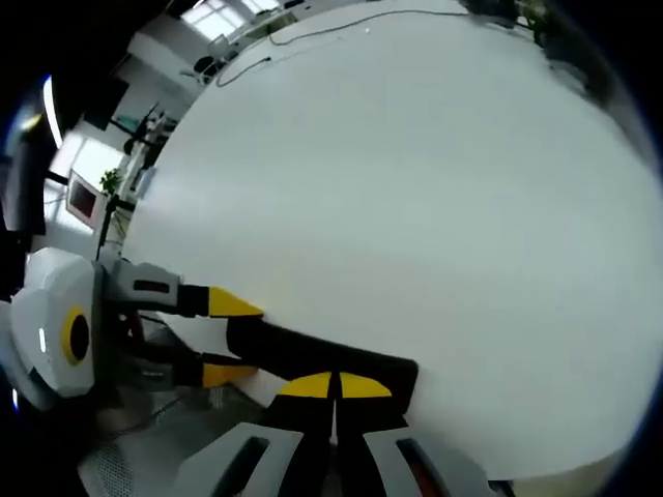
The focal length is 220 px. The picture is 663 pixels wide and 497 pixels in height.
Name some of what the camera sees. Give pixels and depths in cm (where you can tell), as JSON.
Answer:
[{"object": "thin cable", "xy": [311, 33]}, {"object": "remote", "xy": [301, 353], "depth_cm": 14.4}]

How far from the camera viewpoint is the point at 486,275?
0.110 metres

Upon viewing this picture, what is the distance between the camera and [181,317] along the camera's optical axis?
0.225 m

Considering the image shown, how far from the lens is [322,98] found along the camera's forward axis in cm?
20.6

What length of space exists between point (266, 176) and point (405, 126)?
0.473 ft

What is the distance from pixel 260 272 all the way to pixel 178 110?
4901mm

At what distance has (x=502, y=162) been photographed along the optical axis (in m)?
0.114

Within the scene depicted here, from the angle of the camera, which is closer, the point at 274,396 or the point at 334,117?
the point at 274,396

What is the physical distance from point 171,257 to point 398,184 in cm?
31.9

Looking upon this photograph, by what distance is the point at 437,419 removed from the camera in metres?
0.101

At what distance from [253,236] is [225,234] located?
4.6 cm

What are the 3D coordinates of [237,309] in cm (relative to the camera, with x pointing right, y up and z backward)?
(-7.0, -3.1, -15.0)

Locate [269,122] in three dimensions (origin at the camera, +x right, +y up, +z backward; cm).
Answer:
(-8.3, 19.2, -23.6)

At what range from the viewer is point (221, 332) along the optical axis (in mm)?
187

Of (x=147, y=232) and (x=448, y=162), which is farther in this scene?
(x=147, y=232)

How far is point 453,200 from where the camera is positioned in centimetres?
12.7

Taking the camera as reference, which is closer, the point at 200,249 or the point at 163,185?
the point at 200,249

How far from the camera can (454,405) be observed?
0.328ft
